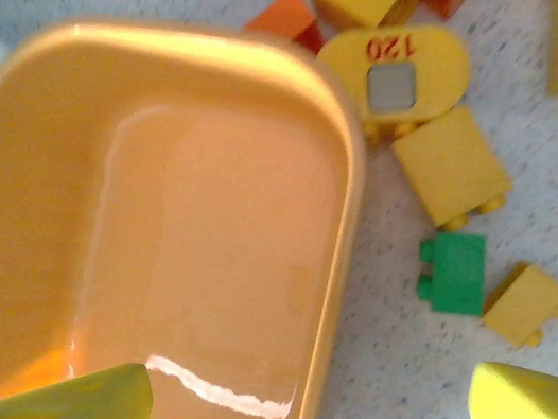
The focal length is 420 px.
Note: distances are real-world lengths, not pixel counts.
The straight-line distance between the spot at pixel (36, 202) and the spot at pixel (285, 89) is 13.4 centimetres.
The straight-line distance between the green brick at pixel (453, 273) and the spot at pixel (100, 173) is 19.2 centimetres.
The straight-line distance between the spot at pixel (197, 164) and the spot at pixel (426, 317) is 13.9 centimetres.
The straight-line distance between the spot at pixel (439, 33) and the spot at pixel (93, 12) is 19.4 centimetres.
From the viewpoint of this photo, the green brick at pixel (453, 273) is 15.6 centimetres away.
Seen from the camera, the spot at pixel (285, 89) lies at a depth of 17.4 centimetres.
The spot at pixel (426, 317) sits 18.8 centimetres from the camera.
The distance from the camera to the spot at pixel (93, 12) is 24.8 centimetres.
